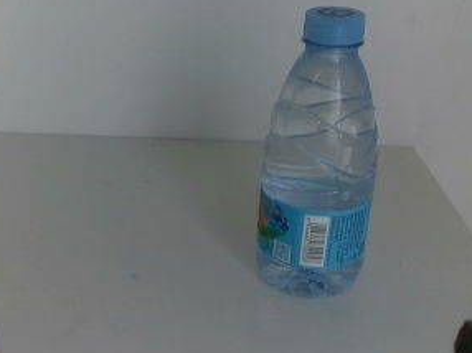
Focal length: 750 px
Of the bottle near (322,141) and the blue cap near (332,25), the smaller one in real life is the blue cap.
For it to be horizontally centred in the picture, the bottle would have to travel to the left.
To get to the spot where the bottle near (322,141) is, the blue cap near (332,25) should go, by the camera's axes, 1 millimetre left, 58 millimetres down and 21 millimetres forward.
